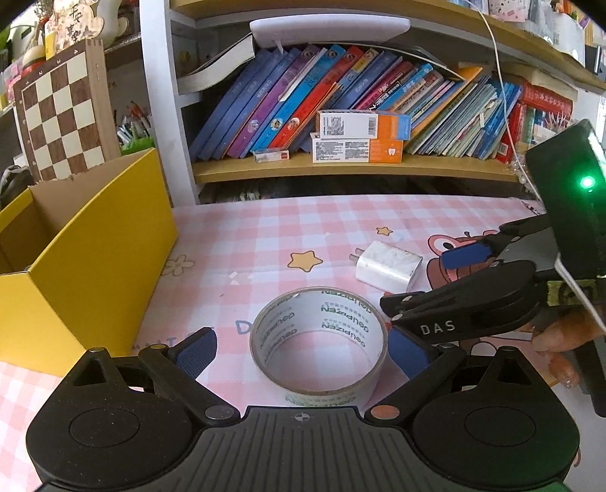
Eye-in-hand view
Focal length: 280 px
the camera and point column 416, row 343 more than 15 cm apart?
No.
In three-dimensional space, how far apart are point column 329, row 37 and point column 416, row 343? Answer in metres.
0.427
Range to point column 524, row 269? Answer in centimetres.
11.6
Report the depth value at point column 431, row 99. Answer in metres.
0.404
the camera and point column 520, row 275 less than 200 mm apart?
Yes.
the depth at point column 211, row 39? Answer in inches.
18.1
